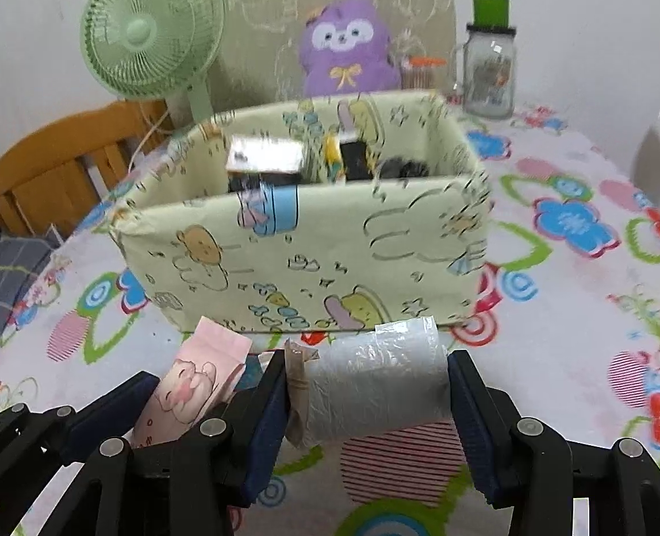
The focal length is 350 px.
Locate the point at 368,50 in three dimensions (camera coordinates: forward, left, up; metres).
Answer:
(0.432, -0.047, 0.308)

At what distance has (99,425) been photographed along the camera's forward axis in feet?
0.343

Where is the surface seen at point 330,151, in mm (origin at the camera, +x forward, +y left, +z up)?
(217, 1, 74)

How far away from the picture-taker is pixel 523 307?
196 mm

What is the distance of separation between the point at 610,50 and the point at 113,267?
0.846m

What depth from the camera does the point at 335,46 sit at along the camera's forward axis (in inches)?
17.08

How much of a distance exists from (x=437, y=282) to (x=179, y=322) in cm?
15.7

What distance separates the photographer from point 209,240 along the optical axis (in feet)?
0.520

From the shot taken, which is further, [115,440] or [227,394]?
[227,394]

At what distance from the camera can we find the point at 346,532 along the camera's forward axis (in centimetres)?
12.5

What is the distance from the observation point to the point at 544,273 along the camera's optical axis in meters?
0.213

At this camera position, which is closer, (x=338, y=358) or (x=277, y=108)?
(x=338, y=358)

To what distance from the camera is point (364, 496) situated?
13.7 cm

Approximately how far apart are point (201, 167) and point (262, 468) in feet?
0.775

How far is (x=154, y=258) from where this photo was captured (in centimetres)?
17.0

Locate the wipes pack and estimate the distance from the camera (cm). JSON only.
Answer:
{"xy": [190, 388], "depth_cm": 12.5}

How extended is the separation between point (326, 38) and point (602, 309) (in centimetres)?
48.4

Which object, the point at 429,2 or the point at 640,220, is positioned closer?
the point at 640,220
